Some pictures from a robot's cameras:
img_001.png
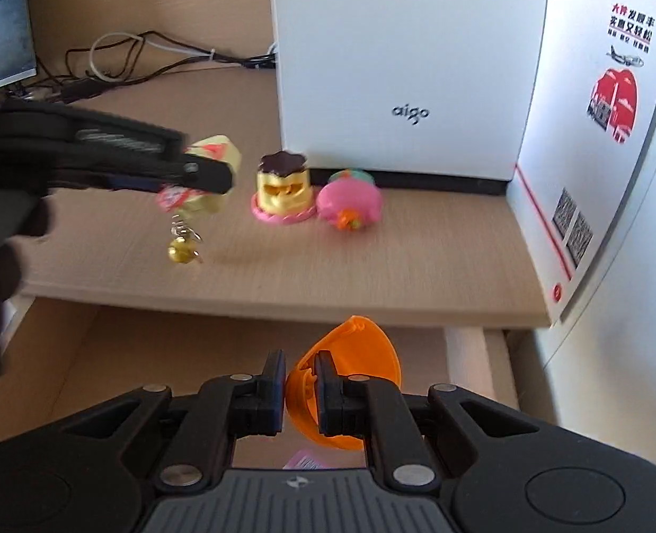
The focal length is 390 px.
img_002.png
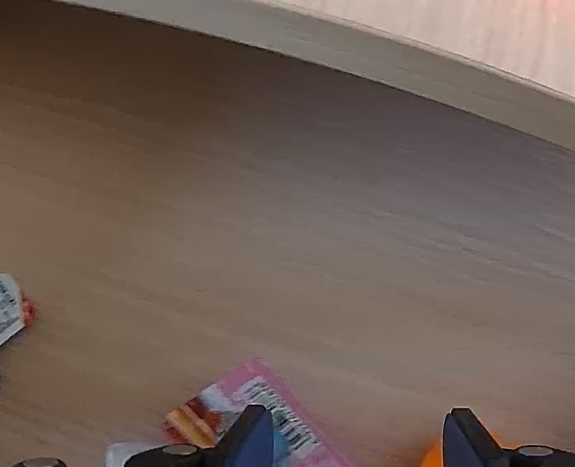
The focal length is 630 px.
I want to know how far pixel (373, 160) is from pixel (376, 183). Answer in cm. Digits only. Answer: 1.2
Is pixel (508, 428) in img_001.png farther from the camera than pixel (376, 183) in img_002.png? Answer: Nope.
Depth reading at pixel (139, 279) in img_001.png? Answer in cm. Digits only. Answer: 28.2
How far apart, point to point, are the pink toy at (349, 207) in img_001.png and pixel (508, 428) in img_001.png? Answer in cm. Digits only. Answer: 25.1
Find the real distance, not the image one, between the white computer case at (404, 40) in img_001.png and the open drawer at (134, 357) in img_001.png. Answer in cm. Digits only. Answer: 38.4
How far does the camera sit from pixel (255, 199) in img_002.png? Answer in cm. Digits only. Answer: 26.4
